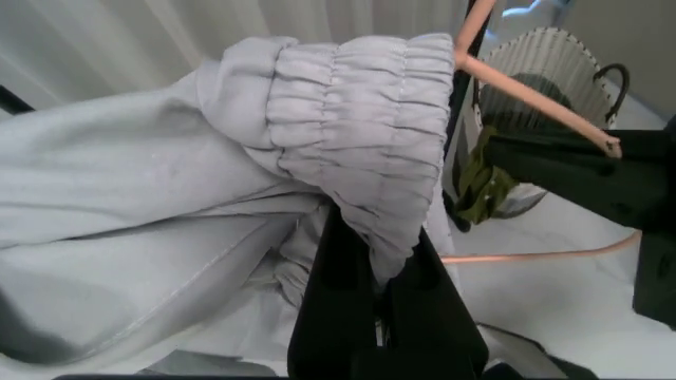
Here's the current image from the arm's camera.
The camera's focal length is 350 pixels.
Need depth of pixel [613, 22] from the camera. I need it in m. 1.306 m
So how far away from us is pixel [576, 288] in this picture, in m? 1.072 m
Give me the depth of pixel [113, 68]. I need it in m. 1.076 m
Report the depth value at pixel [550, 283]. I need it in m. 1.089 m
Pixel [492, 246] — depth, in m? 1.162 m
